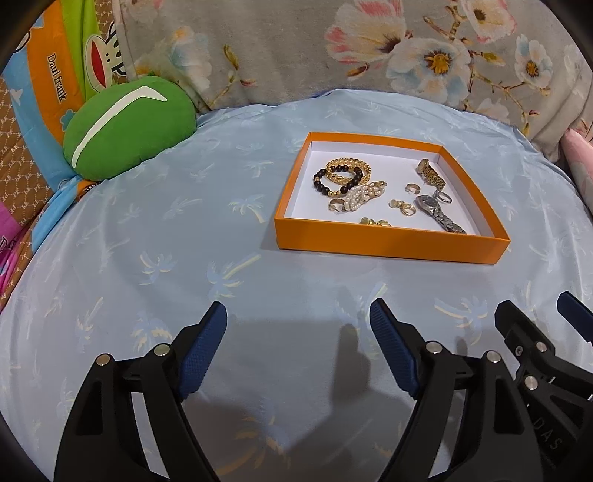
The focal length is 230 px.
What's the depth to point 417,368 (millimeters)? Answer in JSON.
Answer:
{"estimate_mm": 61}
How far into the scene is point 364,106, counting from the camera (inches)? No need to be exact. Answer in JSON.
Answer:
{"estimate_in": 16}
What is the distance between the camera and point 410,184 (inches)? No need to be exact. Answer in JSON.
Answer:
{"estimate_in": 10}
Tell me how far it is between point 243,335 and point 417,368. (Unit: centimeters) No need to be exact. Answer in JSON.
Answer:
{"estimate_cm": 11}
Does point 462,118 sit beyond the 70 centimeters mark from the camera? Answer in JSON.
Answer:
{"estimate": false}
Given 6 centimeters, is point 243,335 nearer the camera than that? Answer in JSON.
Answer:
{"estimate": false}
